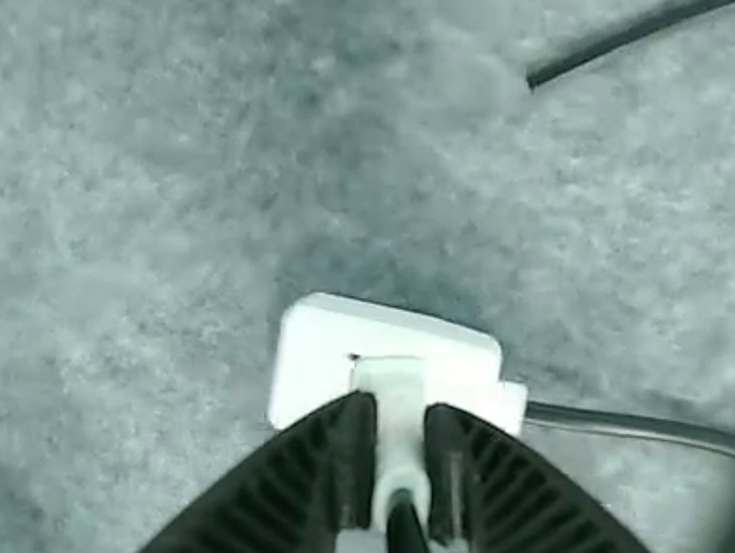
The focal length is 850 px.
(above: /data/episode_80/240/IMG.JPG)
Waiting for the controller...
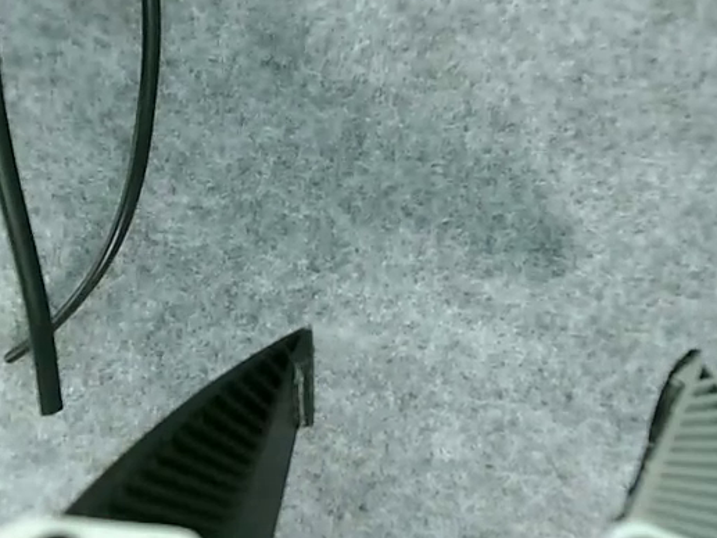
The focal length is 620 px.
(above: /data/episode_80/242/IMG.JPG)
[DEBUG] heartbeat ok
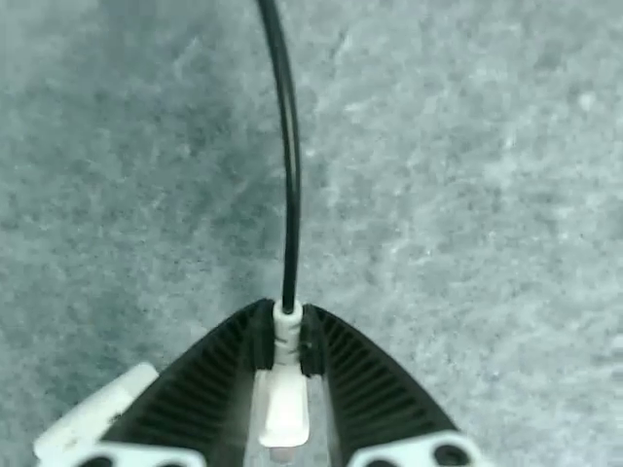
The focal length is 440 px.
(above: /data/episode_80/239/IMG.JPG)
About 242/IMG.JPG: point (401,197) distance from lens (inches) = 5.8
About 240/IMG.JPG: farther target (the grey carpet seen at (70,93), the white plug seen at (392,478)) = grey carpet
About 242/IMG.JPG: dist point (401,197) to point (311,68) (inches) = 1.4
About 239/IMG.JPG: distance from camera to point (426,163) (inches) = 5.9
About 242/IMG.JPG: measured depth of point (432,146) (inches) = 5.6
